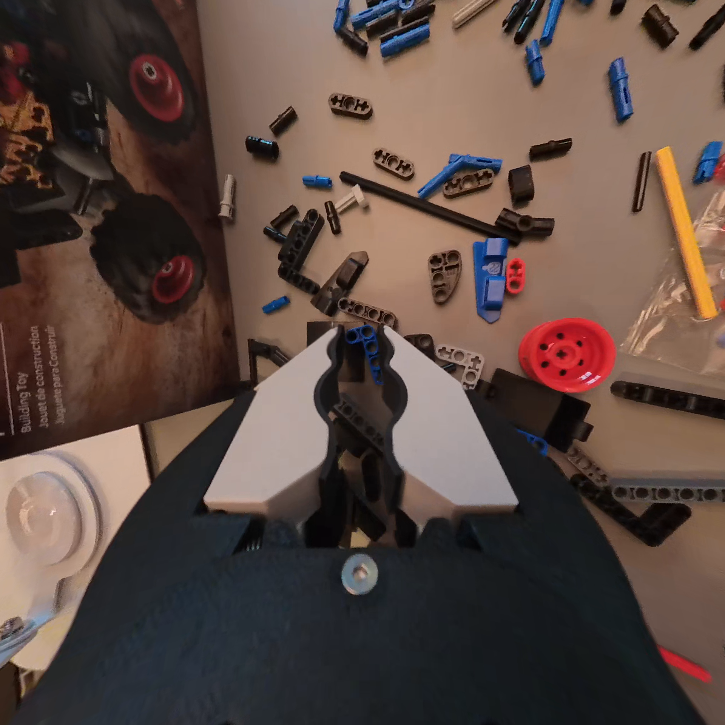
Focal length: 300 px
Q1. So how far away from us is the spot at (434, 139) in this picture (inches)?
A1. I'd say 5.9 in.

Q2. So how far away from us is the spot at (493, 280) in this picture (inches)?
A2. I'd say 5.5 in.

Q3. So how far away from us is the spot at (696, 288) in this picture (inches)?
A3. I'd say 4.9 in.

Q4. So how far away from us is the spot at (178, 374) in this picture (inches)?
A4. I'd say 5.3 in.

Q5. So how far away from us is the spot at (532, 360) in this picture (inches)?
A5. I'd say 5.0 in.

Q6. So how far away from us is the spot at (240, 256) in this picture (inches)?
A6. I'd say 6.9 in.

